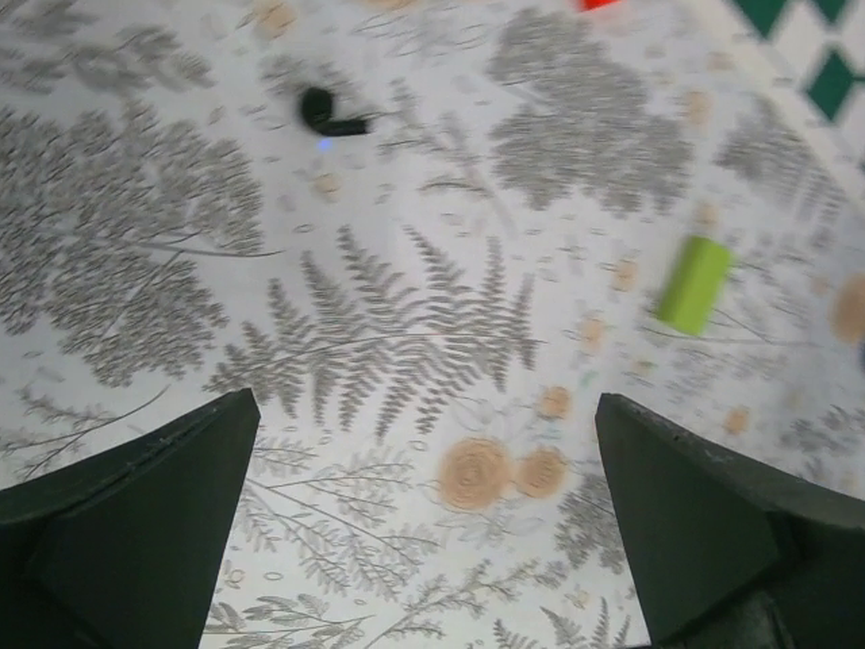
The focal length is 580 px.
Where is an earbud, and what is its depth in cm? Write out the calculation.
Pixel: (316, 107)
Edge pixels: (302, 96), (352, 134)
Size in the image = √((352 - 302)² + (134 - 96)²) = 63 px
Physical size ≈ 2.4 cm
Depth = focal length · physical size / size in the image = 580 · 2.4 / 63 = 22.1 cm
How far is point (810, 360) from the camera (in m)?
0.377
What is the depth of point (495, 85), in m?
0.263
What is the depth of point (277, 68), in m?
0.228
